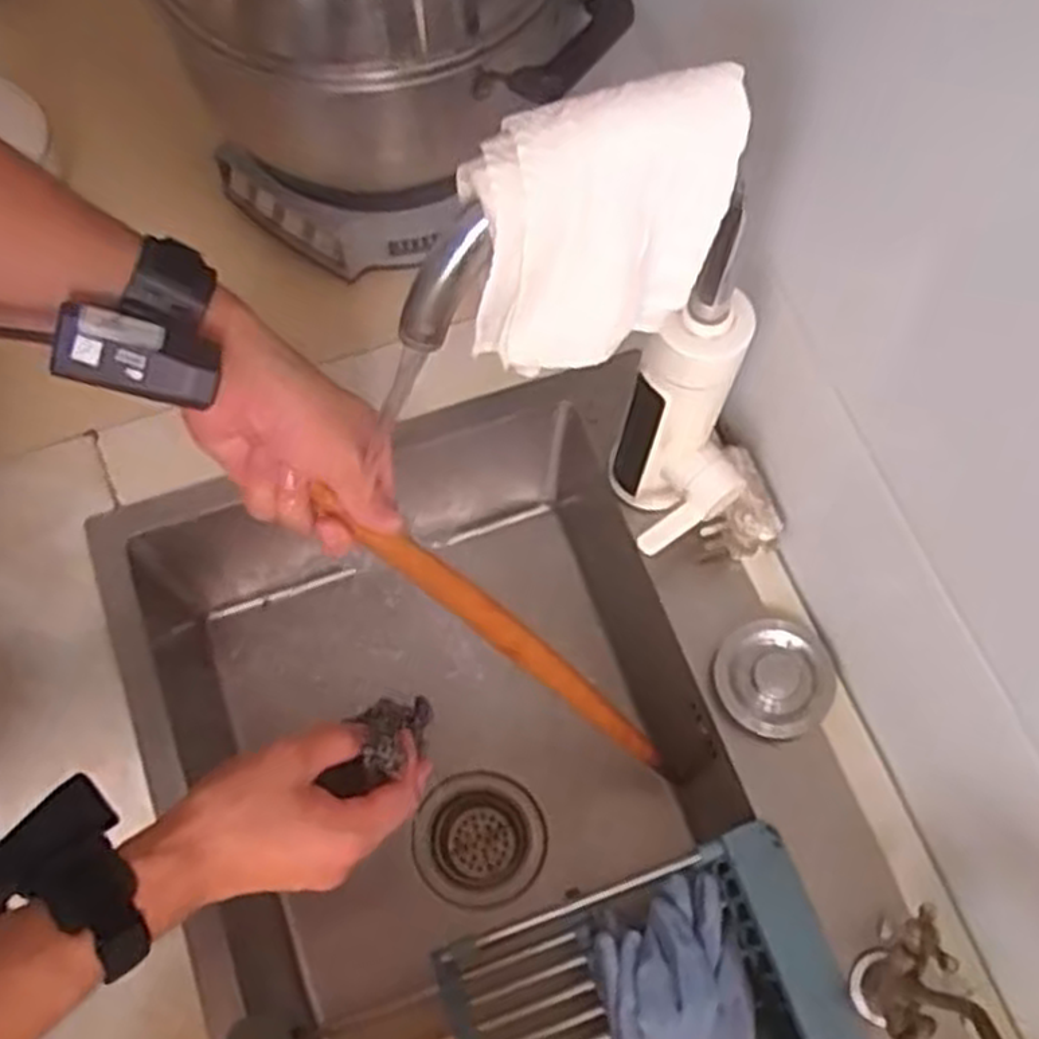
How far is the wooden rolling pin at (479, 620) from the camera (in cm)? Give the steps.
Endpoints: (313, 487), (659, 756)
True size ~ 29.5 cm
Size in pixels = sqrt((659 - 313)**2 + (756 - 487)**2) = 438 px
Focal length ~ 990 px
Depth = focal length * true size / size in pixels = 990 * 29.5 / 438 = 66.7 cm
